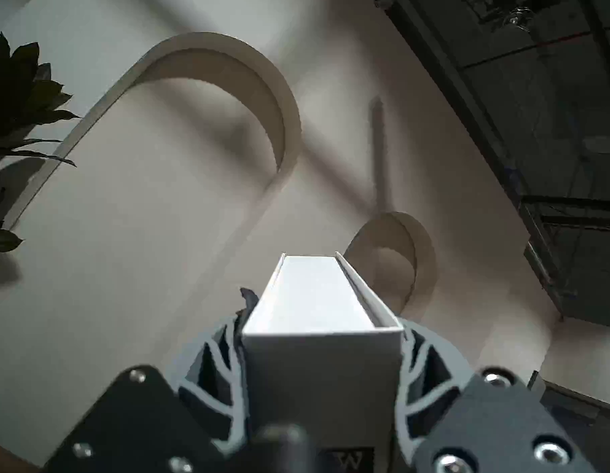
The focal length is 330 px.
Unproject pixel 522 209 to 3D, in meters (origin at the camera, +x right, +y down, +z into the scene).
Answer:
(1.923, -0.227, 2.671)

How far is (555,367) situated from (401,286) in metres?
2.76

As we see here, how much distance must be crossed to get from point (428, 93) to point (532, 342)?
306.5cm

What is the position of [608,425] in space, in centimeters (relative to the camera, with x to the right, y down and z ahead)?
(317.0, 204.1, 264.3)

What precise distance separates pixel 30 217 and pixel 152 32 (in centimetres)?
90.1

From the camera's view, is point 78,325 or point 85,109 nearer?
point 85,109

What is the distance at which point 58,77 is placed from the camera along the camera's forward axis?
1.06 meters

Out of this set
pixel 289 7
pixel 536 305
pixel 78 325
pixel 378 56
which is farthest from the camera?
pixel 536 305

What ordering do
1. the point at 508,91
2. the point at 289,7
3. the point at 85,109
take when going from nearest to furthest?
the point at 85,109 < the point at 289,7 < the point at 508,91

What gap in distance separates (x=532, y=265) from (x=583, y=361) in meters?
1.36

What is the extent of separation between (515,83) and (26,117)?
443.5 centimetres

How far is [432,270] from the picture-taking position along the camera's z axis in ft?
7.04

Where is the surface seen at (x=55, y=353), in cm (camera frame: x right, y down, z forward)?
(-107.9, 51.2, 130.3)

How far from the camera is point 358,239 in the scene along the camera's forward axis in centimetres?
201.2

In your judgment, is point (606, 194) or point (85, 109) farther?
point (606, 194)

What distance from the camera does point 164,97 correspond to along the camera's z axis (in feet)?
4.68

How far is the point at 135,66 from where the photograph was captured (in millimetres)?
1221

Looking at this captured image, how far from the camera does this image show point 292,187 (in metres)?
1.56

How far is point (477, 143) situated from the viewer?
232.2cm

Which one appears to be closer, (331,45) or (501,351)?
(331,45)

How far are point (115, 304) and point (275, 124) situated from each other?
1.15 m

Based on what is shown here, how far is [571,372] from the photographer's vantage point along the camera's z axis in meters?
3.15

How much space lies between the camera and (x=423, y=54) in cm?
193.9
